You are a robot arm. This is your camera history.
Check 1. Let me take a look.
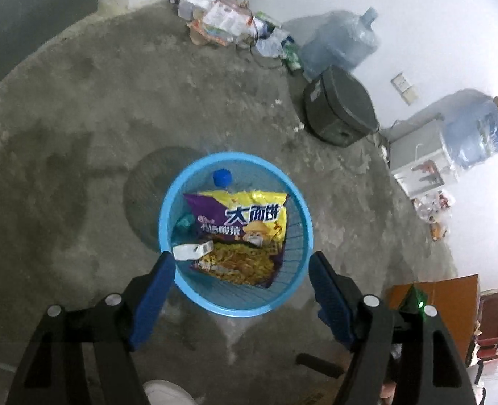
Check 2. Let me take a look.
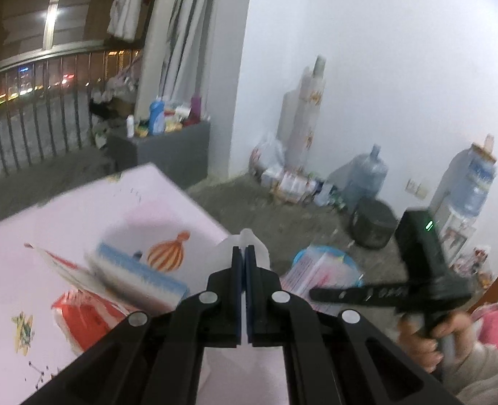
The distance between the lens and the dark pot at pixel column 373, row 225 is one hundred four centimetres.
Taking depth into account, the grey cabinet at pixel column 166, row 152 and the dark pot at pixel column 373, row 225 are one hundred seventeen centimetres apart.
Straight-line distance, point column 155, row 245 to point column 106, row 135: one hundred nine centimetres.
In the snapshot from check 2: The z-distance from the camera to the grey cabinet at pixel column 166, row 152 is one hundred fourteen centimetres.
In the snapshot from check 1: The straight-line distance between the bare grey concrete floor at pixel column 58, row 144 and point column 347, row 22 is one hundred twelve centimetres.
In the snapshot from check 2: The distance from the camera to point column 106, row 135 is one hundred six centimetres.
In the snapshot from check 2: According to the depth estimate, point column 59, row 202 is thirty-six centimetres from the camera.
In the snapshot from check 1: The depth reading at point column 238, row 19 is sixty-eight centimetres.
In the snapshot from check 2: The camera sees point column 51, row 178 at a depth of one hundred twenty-eight centimetres.
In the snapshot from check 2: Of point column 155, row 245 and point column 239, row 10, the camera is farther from point column 239, row 10.
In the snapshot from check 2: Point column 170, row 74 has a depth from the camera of one hundred twenty-three centimetres.
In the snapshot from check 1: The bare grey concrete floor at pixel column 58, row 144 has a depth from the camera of forty-two centimetres.
